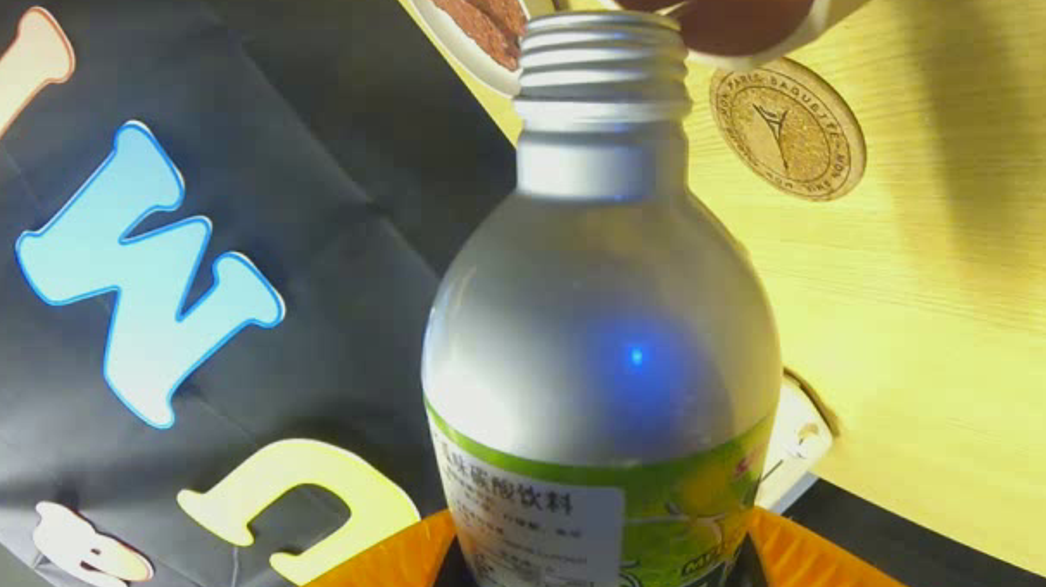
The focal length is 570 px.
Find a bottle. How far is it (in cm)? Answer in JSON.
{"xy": [598, 365], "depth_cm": 7.6}
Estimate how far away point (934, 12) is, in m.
0.164
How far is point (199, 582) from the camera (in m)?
0.584
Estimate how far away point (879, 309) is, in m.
0.351
